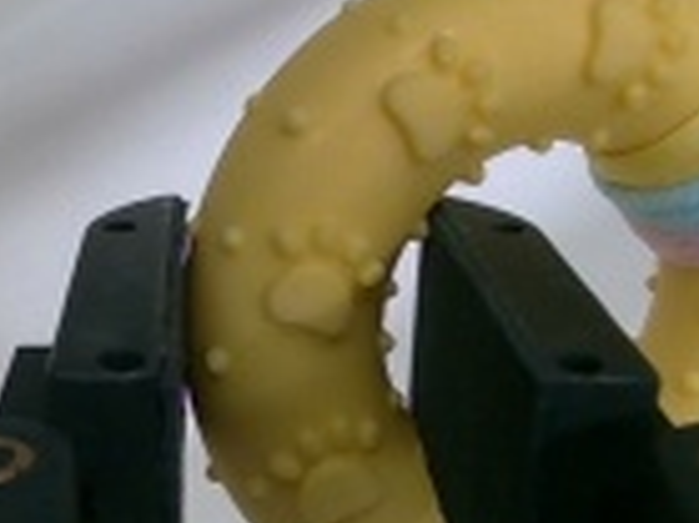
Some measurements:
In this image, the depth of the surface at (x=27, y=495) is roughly 0.067 m.
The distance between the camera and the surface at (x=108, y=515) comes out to 0.077 m.
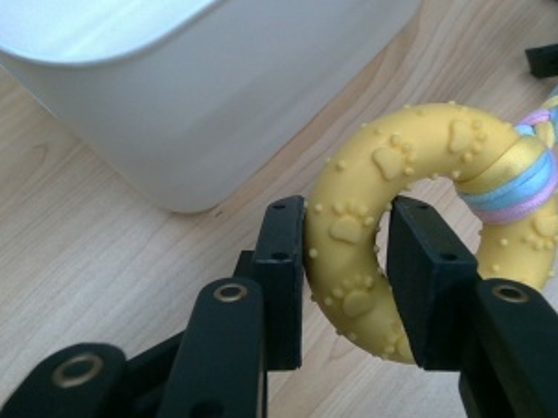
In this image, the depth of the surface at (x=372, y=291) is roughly 0.095 m.
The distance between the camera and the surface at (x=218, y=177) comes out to 0.218 m.
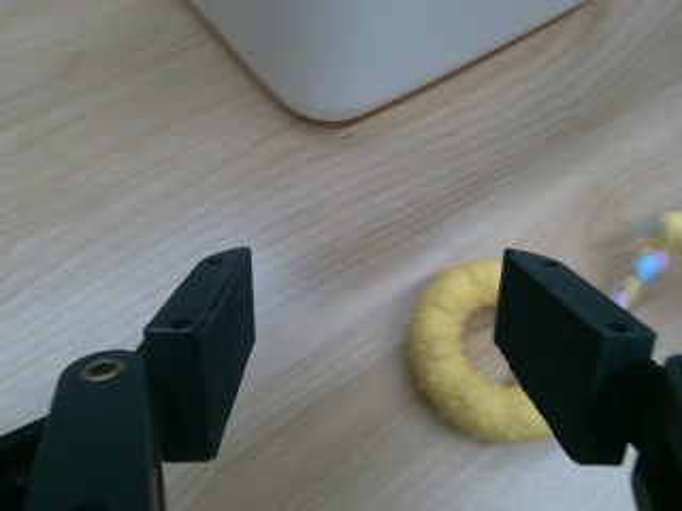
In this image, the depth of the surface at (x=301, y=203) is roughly 0.209 m.
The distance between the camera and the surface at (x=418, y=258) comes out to 0.202 m.
